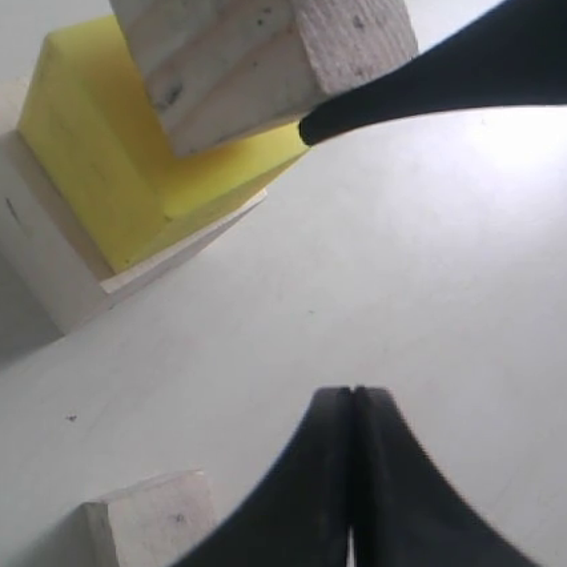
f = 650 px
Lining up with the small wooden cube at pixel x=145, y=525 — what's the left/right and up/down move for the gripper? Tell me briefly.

Translate 7.9 cm to the left and 10.9 cm down.

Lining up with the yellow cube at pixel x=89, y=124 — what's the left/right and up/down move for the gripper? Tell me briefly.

Translate 7.5 cm to the left and 4.3 cm up.

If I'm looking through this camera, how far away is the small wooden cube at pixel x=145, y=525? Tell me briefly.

Close to 25.0 cm.

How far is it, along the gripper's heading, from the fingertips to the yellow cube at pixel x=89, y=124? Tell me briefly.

Approx. 8.6 cm.

